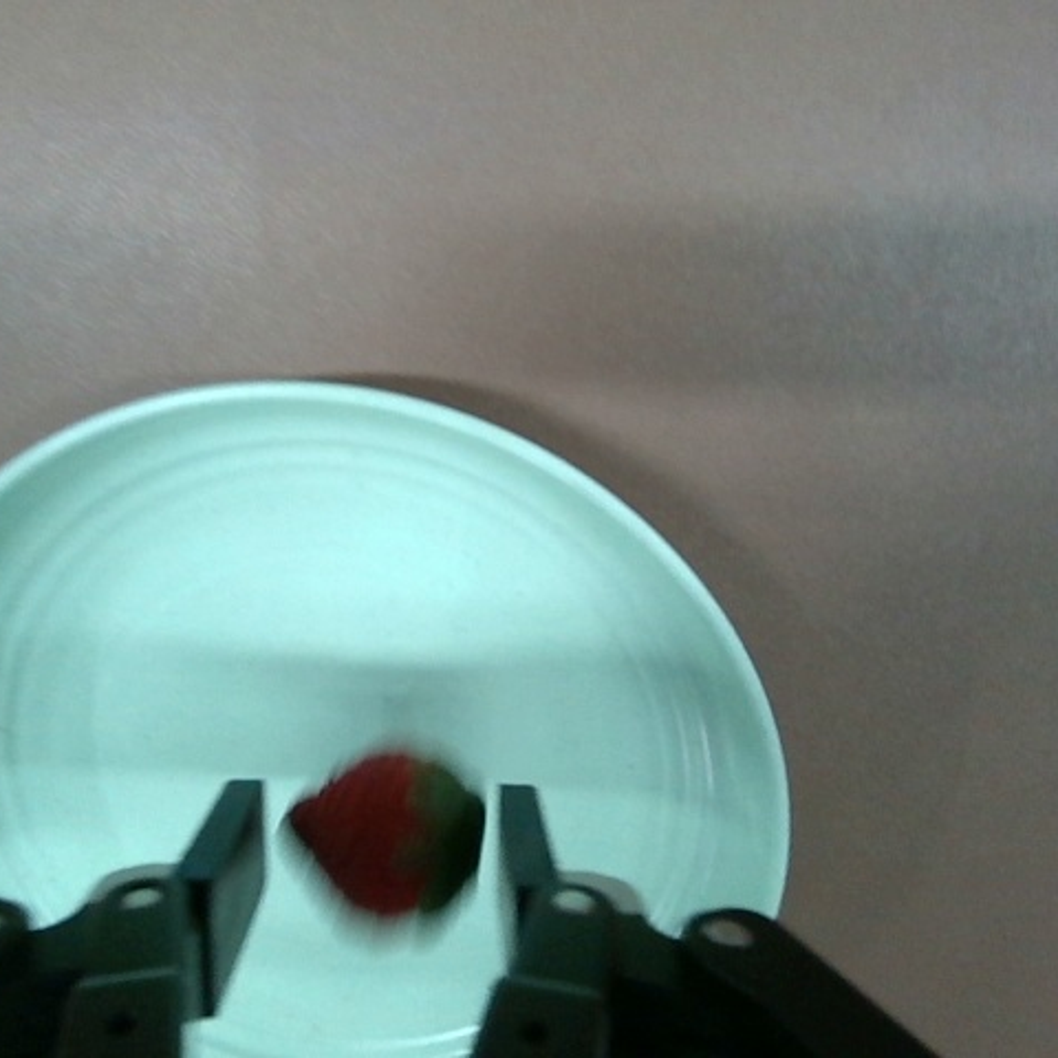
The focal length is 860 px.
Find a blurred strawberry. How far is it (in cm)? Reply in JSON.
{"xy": [382, 834], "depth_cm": 16.3}
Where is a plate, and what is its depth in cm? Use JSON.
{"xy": [274, 574], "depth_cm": 18.7}
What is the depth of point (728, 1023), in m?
0.10
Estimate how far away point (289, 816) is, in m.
0.17
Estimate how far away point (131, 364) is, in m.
0.18
